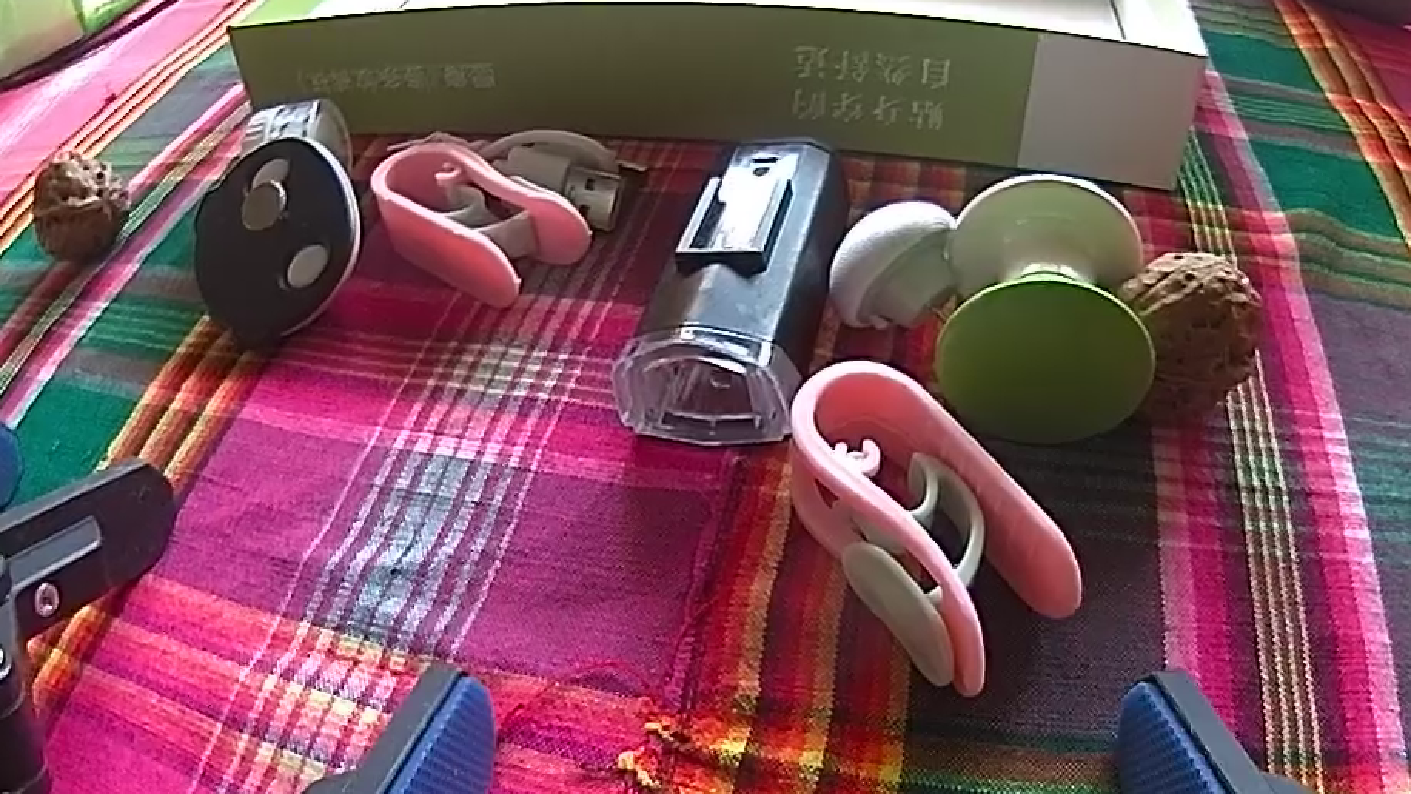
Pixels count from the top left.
If someone accidentally deleted half the image and the pink clip survived, which half went, left or right? Format: JSON
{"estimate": "right"}
Suppose the image is cut down the middle and the two halves trade places. Would the pink clip then sit in the right-hand half? Format: JSON
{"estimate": "yes"}
